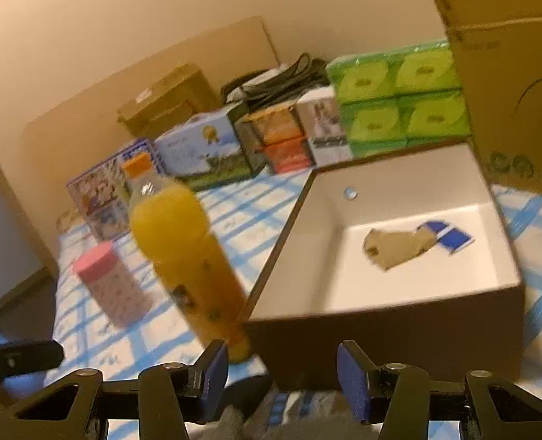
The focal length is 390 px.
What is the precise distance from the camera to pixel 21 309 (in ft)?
8.11

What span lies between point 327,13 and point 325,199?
1.25 metres

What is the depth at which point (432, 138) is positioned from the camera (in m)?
0.65

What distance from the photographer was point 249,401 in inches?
14.56

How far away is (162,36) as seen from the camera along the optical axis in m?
1.77

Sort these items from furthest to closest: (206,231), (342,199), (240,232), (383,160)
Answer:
1. (240,232)
2. (342,199)
3. (383,160)
4. (206,231)

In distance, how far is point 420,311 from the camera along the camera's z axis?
270 mm

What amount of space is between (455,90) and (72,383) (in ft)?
2.17

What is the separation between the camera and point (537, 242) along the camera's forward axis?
1.392ft

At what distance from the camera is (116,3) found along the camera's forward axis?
5.364 ft

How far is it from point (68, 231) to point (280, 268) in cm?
131.2

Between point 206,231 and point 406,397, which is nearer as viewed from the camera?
point 406,397

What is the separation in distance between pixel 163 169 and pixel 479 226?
92.1cm

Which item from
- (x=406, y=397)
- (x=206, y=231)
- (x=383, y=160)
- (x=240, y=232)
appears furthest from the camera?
(x=240, y=232)

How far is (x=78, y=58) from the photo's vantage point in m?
1.63

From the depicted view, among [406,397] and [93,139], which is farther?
[93,139]

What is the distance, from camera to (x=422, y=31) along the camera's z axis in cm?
116.7

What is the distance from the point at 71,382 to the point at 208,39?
2023 mm

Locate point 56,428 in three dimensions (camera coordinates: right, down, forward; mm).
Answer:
(-44, 41, 63)

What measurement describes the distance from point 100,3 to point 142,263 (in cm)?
150.7

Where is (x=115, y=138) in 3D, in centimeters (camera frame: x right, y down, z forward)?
(-73.4, -39.4, 172.6)

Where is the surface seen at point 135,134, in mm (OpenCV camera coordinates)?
(-600, -387, 1646)

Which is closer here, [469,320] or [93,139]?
[469,320]
